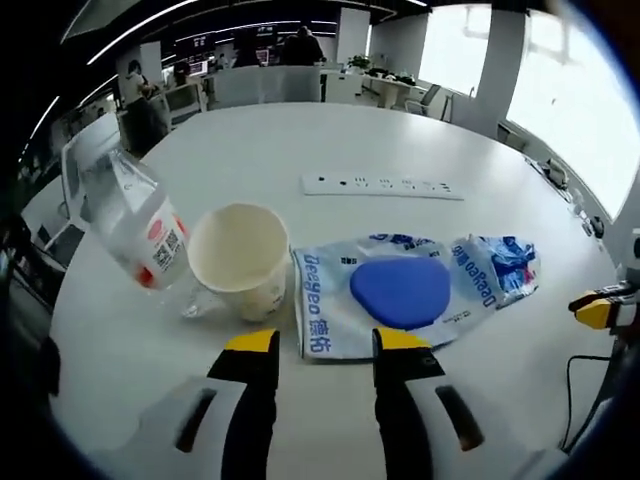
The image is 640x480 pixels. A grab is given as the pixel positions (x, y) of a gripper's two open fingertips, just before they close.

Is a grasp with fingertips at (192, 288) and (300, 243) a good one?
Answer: Yes

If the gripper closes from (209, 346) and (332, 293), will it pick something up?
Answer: No

